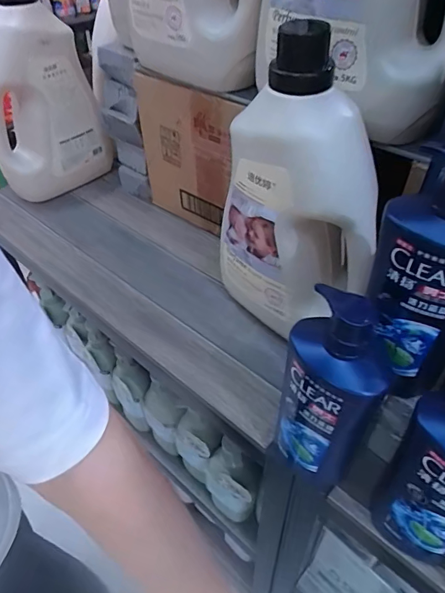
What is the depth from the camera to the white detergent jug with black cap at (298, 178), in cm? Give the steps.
Edges: (298, 18), (285, 337)
Real size across the line of sight ≈ 36.1 cm
Size in the image = √((298 - 285)² + (337 - 18)²) = 319 px
Focal length ≈ 430 px
Depth = focal length × real size / size in the image = 430 × 36.1 / 319 = 48.7 cm
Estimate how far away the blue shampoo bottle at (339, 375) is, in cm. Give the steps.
Edges: (360, 295), (305, 481)
Real size across the line of sight ≈ 17.6 cm
Size in the image = √((360 - 305)² + (481 - 295)²) = 194 px
Depth = focal length × real size / size in the image = 430 × 17.6 / 194 = 39.0 cm
